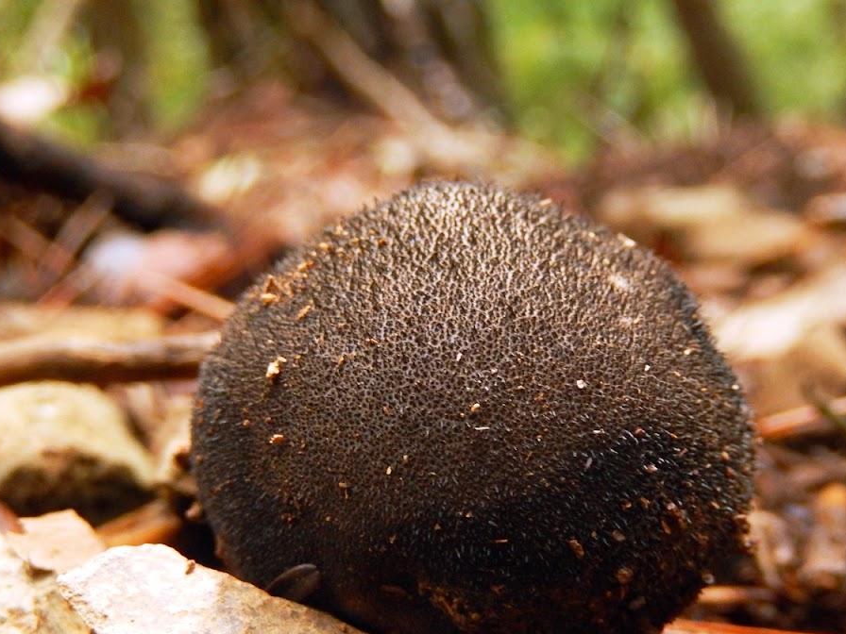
Q1. The wooden stick near column 60, row 364 and the surface at column 608, row 580: which one is nearer to the camera? Answer in a sentence.
A1. Depth-wise, of the wooden stick near column 60, row 364 and the surface at column 608, row 580, the nearer is the surface at column 608, row 580.

Q2. From where this photo was taken, how far away is the dark brown puffball mushroom? Answer in a sentence.
A2. From the lens, the dark brown puffball mushroom is about 91 mm away.

Q3. Depth reading at the pale limestone rock near column 50, row 448? Answer in a sentence.
A3. The distance between the lens and the pale limestone rock near column 50, row 448 is 122 mm.

